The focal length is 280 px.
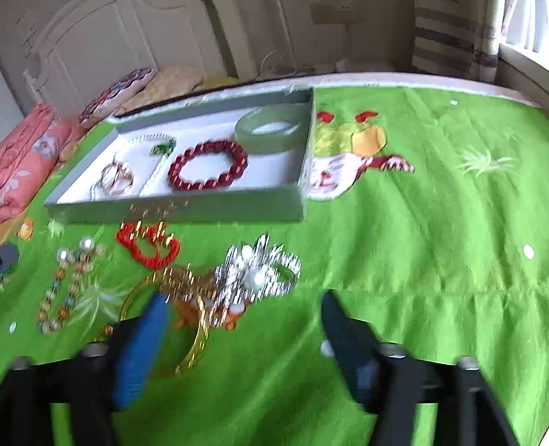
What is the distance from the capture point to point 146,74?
0.898 meters

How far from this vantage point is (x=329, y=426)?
3.75 inches

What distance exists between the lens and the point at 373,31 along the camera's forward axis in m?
0.790

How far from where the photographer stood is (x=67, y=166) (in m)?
0.375

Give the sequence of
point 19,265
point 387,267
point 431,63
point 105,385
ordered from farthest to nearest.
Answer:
point 431,63
point 19,265
point 387,267
point 105,385

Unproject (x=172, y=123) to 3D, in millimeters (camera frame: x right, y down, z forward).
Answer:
(-132, -133, 330)

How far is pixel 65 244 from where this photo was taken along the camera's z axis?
22.5cm

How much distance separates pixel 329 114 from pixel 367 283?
0.692 feet

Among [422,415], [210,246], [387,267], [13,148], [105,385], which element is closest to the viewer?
[105,385]

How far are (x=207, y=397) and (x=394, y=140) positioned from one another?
0.245 m

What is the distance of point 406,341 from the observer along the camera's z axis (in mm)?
114

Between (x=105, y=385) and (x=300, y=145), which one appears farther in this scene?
(x=300, y=145)

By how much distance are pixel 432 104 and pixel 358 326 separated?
0.303 m

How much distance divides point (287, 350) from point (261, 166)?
15.8 centimetres

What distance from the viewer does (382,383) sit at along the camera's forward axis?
2.58 inches

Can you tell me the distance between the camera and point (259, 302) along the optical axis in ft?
0.486

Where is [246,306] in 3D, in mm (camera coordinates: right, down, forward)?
(-15, 46, 148)

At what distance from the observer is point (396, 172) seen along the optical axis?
0.654ft

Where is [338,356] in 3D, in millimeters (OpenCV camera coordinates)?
(23, 46, 86)

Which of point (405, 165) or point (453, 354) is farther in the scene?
point (405, 165)

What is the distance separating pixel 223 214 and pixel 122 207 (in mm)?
92

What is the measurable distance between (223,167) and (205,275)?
0.117m

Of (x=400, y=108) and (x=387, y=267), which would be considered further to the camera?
(x=400, y=108)
